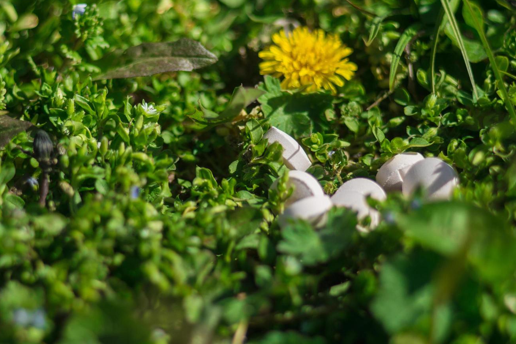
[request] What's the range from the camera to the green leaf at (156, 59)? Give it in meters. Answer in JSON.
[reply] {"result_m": 0.28}
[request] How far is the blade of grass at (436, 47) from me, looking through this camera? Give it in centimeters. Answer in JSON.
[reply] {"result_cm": 28}
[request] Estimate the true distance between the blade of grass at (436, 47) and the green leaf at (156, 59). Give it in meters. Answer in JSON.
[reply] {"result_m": 0.11}
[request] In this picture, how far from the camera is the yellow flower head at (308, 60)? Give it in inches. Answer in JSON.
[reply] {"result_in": 11}
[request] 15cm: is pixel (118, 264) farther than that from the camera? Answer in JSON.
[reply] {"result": true}
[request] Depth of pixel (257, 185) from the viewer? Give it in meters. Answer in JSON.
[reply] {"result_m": 0.25}
